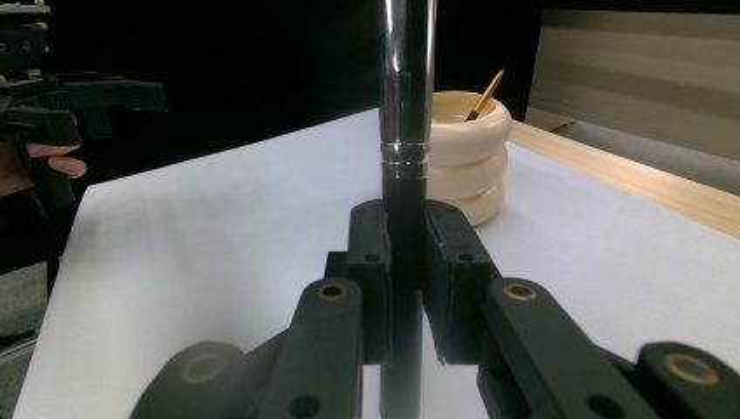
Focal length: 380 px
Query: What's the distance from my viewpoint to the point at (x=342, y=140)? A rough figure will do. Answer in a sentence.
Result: The z-distance from the camera to the point at (x=342, y=140) is 54 centimetres.
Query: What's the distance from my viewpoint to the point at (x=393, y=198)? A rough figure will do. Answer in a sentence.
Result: The z-distance from the camera to the point at (x=393, y=198) is 9 centimetres.
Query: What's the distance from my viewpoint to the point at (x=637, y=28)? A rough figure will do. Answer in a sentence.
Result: The z-distance from the camera to the point at (x=637, y=28) is 122 centimetres.
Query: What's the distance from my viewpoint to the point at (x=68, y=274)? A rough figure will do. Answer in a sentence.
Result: The z-distance from the camera to the point at (x=68, y=274) is 34 centimetres.
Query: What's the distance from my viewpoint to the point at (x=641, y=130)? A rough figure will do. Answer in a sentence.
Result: The z-distance from the camera to the point at (x=641, y=130) is 131 centimetres.
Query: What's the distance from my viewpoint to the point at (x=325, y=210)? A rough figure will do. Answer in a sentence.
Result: The z-distance from the camera to the point at (x=325, y=210) is 39 centimetres.
